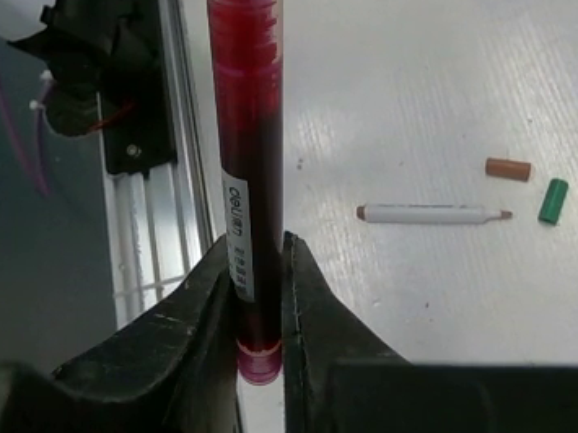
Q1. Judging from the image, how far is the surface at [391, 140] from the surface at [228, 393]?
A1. About 40.5 centimetres, straight-line.

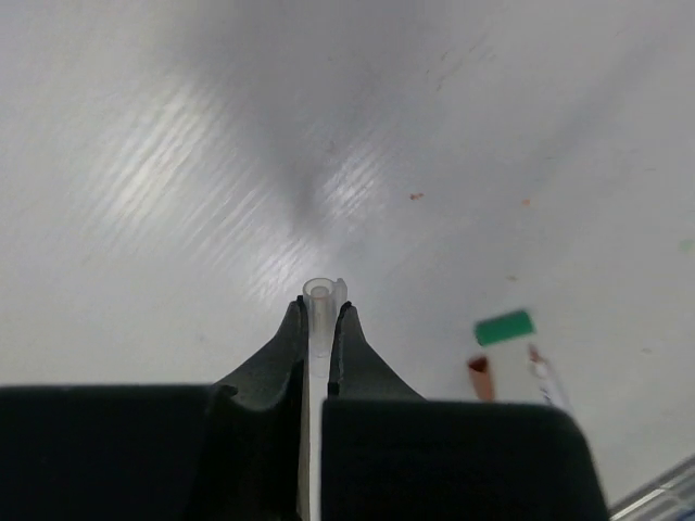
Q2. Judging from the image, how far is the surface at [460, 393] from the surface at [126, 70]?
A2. About 24.3 centimetres, straight-line.

